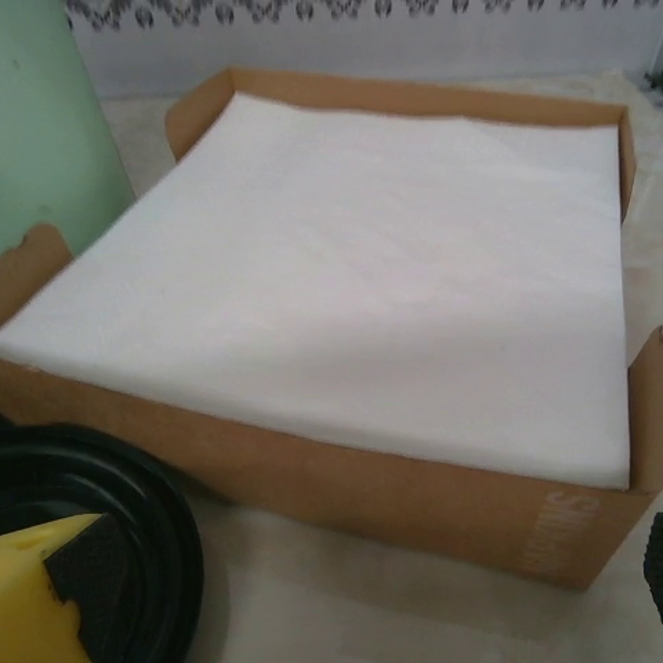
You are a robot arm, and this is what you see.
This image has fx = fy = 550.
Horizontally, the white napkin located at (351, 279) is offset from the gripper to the left.
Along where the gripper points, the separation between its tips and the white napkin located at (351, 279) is 4.5 inches.
